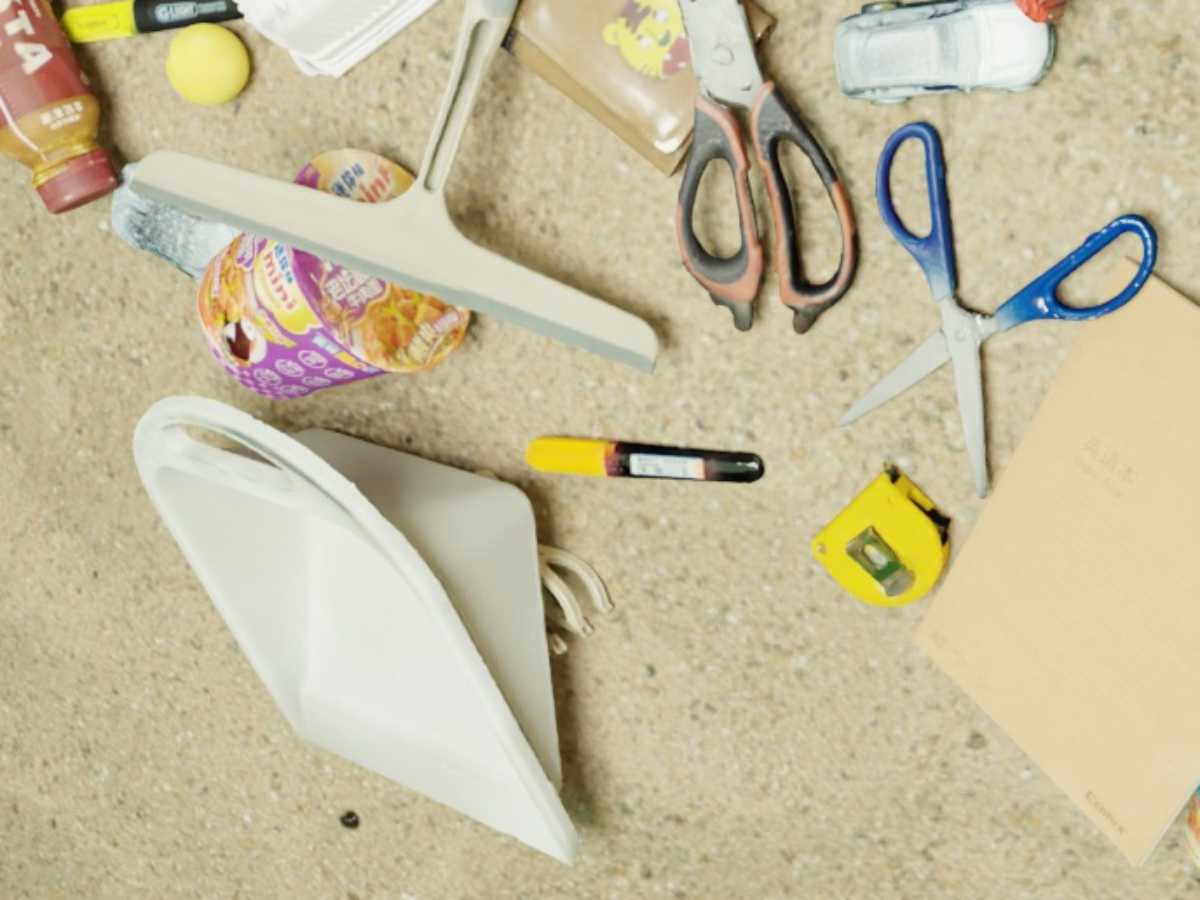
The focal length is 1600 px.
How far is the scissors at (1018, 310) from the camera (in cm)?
69.3
